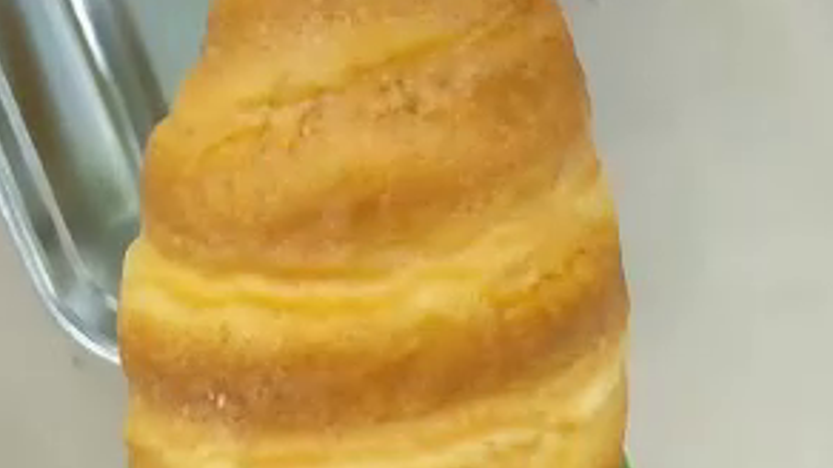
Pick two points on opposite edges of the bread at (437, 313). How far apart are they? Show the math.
Physical span: about 5.4 cm
Edge pixels: (118, 313), (626, 313)
Span in the image = 626 - 118 = 508 px
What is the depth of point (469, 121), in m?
0.096
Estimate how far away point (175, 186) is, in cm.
10.5
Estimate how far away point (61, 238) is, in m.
0.242
